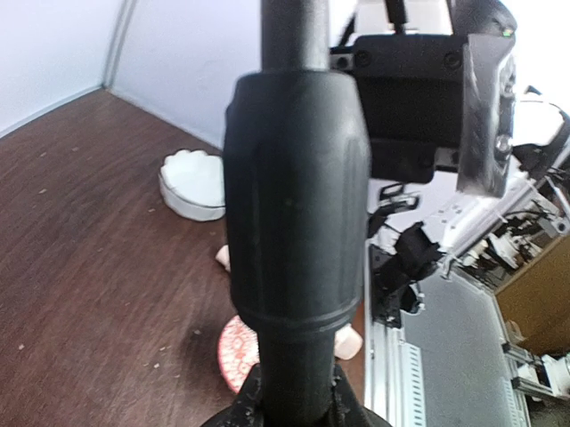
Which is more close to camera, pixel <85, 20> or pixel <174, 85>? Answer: pixel <85, 20>
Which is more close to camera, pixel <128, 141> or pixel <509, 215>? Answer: pixel <128, 141>
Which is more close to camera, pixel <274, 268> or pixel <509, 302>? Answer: pixel <274, 268>
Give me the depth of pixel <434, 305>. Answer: 0.61 m
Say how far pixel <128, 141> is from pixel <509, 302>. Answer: 3.24 m
